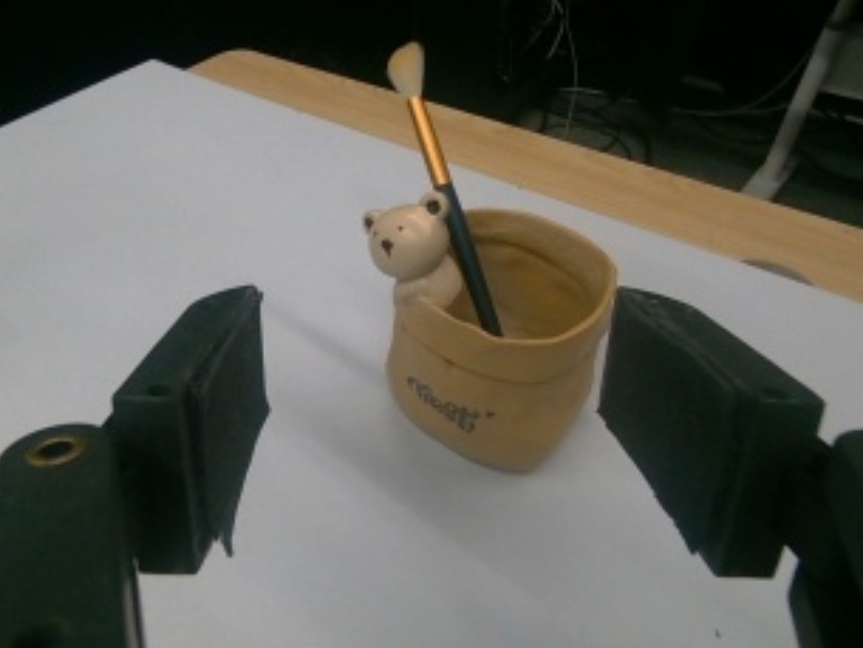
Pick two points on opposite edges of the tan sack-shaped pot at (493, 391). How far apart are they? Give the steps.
Physical size ≈ 9.4 cm
Edges: (446, 443), (555, 225)
Apparent size = √((555 − 446)² + (443 − 225)²) = 244 px
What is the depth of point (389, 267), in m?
0.20
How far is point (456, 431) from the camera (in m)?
0.23
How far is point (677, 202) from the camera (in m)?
0.40
